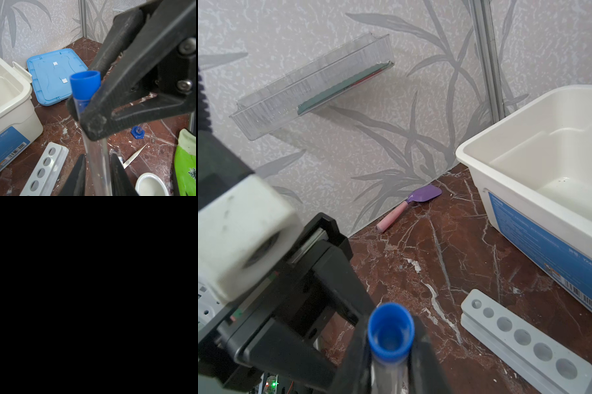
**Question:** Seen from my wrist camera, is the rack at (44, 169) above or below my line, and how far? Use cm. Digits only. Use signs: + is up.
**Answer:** -15.8

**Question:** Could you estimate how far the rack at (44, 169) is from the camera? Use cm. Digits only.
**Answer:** 24.6

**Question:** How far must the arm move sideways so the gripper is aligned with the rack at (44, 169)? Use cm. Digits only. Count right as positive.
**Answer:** -12.0

